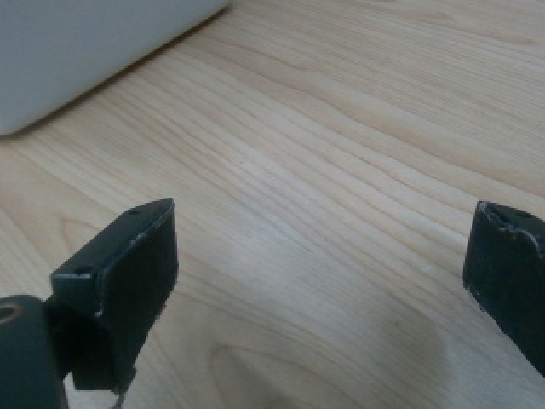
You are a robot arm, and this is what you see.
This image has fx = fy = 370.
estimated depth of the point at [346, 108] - 7 inches
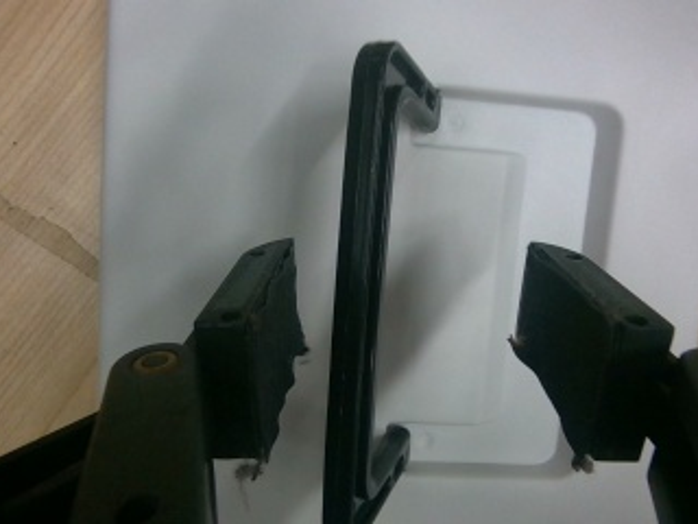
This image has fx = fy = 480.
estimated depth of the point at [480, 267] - 6 inches
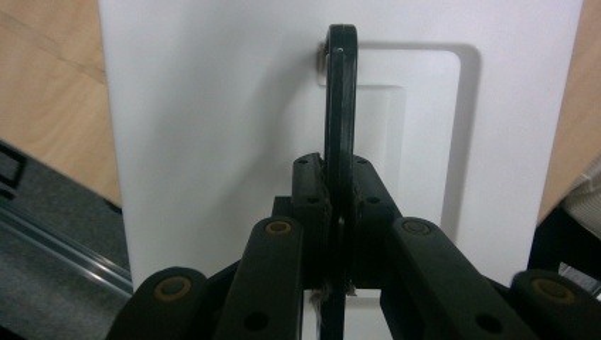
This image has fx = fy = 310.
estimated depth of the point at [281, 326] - 2 inches
